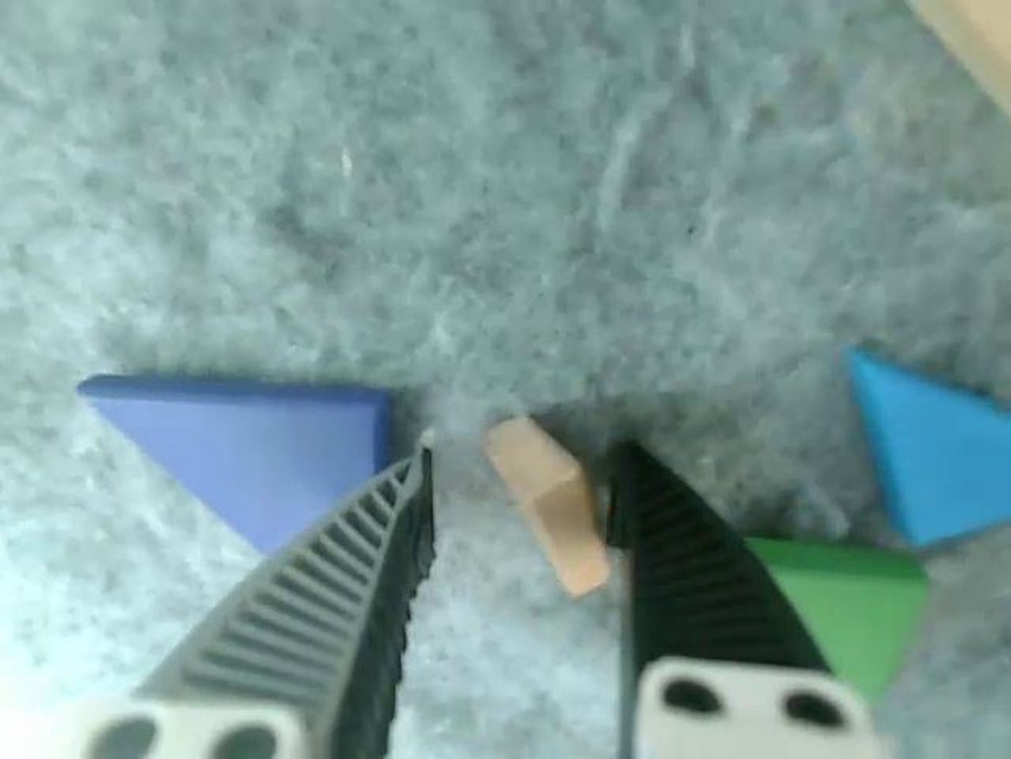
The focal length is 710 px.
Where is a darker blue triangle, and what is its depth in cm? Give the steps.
Location: (255, 445)
Opposite edges: (227, 523), (236, 378)
Span in pixels = sqrt((236 - 227)^2 + (523 - 378)^2) = 145 px
Real span: about 2.7 cm
Depth = focal length * real span / span in pixels = 710 * 2.7 / 145 = 13.2 cm
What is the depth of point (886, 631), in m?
0.119
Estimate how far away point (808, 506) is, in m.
0.124
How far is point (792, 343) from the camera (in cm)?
11.2
